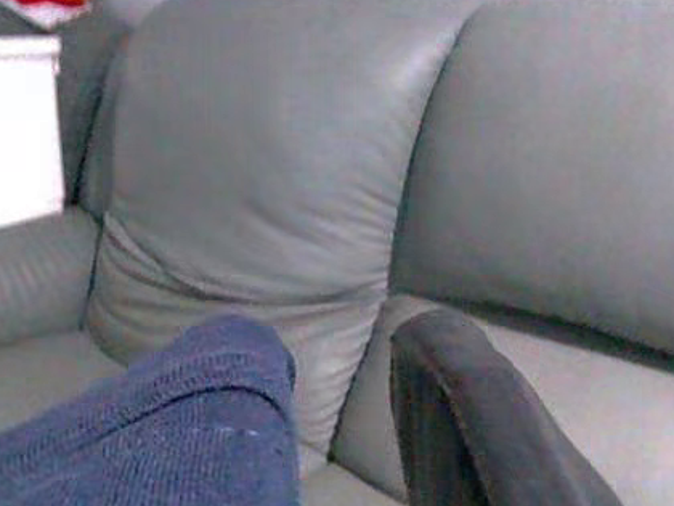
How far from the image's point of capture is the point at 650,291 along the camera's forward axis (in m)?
0.641

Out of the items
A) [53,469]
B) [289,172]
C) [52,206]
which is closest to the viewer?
[53,469]

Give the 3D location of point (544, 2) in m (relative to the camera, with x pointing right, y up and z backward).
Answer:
(0.218, 0.264, -0.719)

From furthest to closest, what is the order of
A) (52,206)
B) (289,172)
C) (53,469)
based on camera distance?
(52,206) → (289,172) → (53,469)

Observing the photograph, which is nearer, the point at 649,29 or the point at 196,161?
the point at 649,29

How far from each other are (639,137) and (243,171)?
17.46 inches

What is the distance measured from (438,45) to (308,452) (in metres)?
0.508

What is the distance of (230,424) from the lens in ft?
0.310

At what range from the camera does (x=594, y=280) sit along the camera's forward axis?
66.7 centimetres

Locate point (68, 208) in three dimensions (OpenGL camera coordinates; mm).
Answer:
(-460, 77, -1075)

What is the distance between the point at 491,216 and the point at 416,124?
5.73 inches

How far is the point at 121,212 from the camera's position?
93.3 centimetres

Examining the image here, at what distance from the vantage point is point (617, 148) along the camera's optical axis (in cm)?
64.8

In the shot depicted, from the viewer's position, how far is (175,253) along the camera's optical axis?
869 millimetres

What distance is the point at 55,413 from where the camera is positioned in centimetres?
10.1

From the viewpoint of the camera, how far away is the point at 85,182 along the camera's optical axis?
1.067 metres

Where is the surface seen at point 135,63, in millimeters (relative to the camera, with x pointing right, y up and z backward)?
(-292, 274, -930)

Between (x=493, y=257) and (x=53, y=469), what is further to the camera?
(x=493, y=257)

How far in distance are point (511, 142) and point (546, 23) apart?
0.126 metres

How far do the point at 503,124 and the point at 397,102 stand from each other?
0.415 feet

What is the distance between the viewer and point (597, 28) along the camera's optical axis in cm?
67.7

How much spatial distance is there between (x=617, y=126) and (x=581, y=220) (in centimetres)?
9.4

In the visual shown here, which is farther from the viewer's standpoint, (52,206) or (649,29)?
(52,206)
